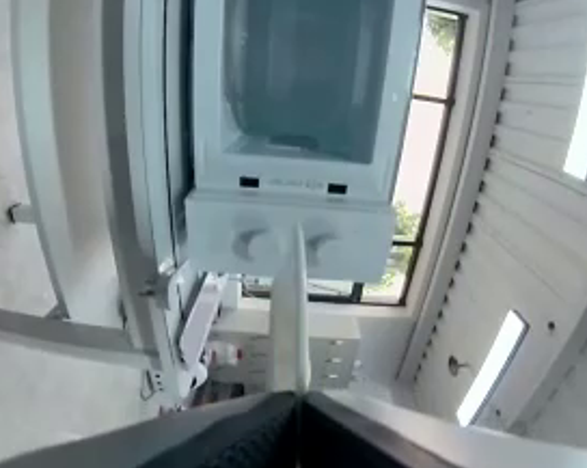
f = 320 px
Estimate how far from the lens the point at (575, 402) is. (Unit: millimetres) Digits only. 1546
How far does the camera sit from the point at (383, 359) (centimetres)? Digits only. 398.0
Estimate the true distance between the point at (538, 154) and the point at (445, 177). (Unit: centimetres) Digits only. 100.8
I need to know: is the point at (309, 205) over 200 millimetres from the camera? Yes.
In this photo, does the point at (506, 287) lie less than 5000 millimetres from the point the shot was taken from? Yes.
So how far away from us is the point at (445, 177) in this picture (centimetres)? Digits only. 309.6
